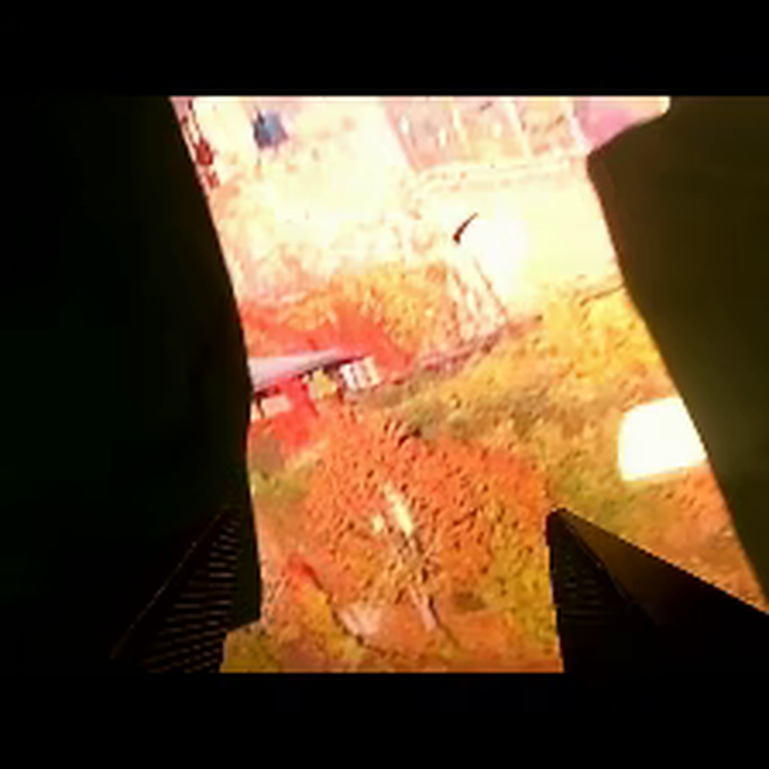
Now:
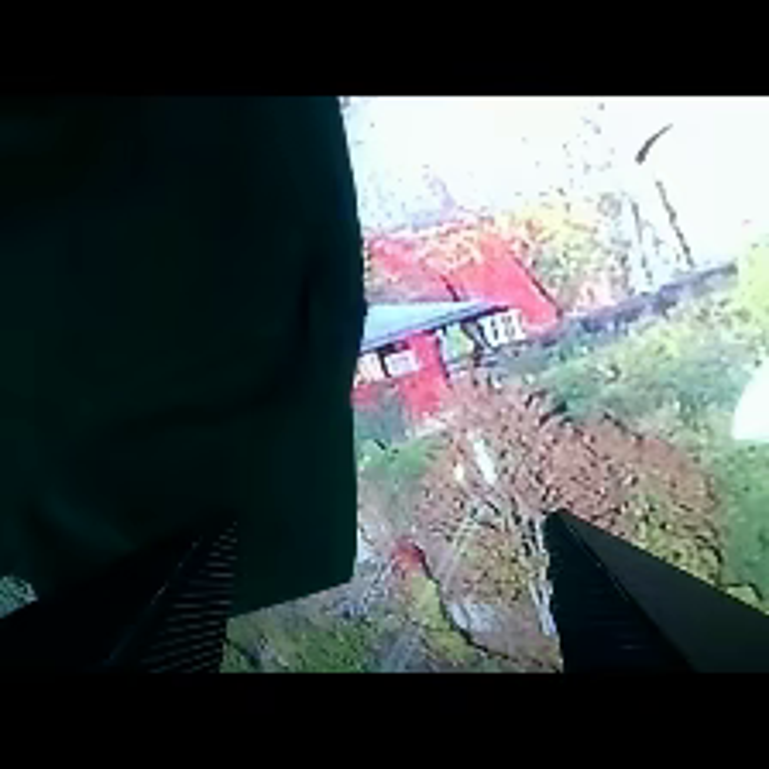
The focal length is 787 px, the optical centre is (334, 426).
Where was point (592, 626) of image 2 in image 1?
on the gripper
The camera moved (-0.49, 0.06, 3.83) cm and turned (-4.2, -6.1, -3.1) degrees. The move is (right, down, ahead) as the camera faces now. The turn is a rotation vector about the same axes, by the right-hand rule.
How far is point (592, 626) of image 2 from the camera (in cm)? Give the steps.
In image 1: it moves with the camera, so can't triangulate
Depth ≈ 14.3 cm
